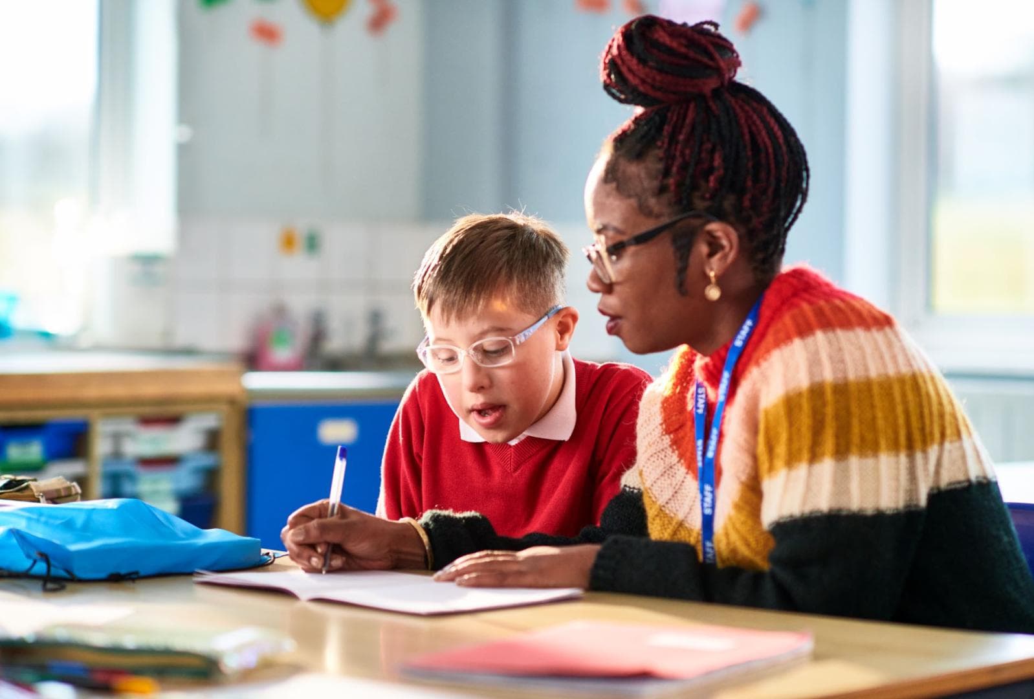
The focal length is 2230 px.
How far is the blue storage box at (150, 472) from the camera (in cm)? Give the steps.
Edge pixels: (101, 479), (215, 472)
True size ≈ 23.3 cm
Size in pixels = sqrt((215 - 101)^2 + (479 - 472)^2) = 114 px
Distance = focal length * true size / size in pixels = 2230 * 23.3 / 114 = 455.8 cm
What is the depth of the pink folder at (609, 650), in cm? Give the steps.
Edge pixels: (407, 668), (810, 639)
True size ≈ 30.8 cm
Size in pixels = sqrt((810 - 407)^2 + (668 - 639)^2) = 404 px
Distance = focal length * true size / size in pixels = 2230 * 30.8 / 404 = 170.0 cm
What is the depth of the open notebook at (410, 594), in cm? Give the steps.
Edge pixels: (194, 579), (580, 594)
True size ≈ 34.4 cm
Size in pixels = sqrt((580 - 194)^2 + (594 - 579)^2) = 386 px
Distance = focal length * true size / size in pixels = 2230 * 34.4 / 386 = 198.7 cm
